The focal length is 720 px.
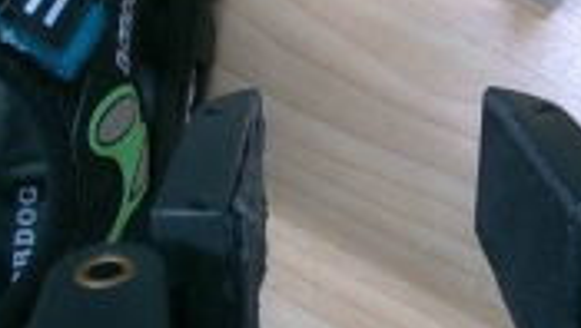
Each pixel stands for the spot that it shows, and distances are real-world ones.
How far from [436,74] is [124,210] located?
0.09 meters

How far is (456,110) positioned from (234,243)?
129mm

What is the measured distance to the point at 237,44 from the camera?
203mm

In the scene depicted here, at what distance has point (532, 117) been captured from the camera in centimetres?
9.1

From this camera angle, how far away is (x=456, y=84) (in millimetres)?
194

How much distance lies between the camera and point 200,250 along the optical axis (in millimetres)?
76

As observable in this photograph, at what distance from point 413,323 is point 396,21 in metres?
0.08

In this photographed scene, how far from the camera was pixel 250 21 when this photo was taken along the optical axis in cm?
20.4

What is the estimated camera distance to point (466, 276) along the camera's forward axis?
0.19m

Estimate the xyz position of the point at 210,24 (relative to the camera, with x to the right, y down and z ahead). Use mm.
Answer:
(-22, -39, 199)

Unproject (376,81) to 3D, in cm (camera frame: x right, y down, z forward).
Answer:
(2.4, -2.3, 19.7)

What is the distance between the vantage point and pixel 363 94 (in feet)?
0.65

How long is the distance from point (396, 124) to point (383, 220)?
0.085 ft

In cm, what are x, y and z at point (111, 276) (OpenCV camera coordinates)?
(-1.8, 1.1, 7.4)

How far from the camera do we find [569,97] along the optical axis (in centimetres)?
19.0

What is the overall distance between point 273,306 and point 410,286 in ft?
0.12

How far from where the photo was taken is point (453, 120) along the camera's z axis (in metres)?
0.19

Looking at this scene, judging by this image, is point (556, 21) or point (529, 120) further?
point (556, 21)

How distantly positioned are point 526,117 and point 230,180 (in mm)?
39

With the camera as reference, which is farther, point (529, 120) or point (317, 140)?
point (317, 140)
